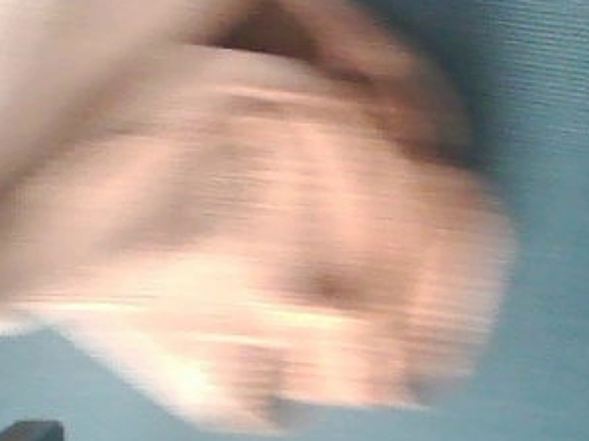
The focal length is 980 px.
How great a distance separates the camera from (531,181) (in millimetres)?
217

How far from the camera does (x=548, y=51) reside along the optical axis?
21.1 cm

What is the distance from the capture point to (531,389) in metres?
0.226

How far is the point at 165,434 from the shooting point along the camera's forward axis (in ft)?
1.008

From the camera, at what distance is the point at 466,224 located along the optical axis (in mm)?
225

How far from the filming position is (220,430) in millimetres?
291

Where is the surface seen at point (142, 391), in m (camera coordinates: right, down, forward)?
(-0.047, 0.053, 0.311)

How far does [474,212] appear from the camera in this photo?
0.226m

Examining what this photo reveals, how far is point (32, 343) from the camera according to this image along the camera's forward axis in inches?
13.45

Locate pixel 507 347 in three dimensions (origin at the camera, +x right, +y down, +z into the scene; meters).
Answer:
(0.050, 0.030, 0.228)
